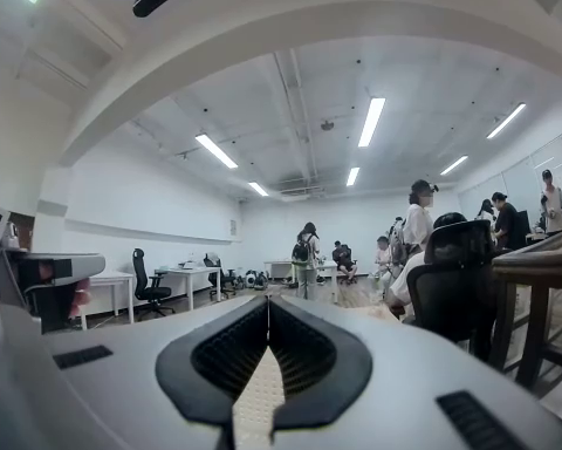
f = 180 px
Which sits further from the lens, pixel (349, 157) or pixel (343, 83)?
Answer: Pixel (349, 157)
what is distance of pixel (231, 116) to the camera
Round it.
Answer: 2.8 m
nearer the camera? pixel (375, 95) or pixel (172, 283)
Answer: Pixel (375, 95)
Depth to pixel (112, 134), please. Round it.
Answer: 2.1 m
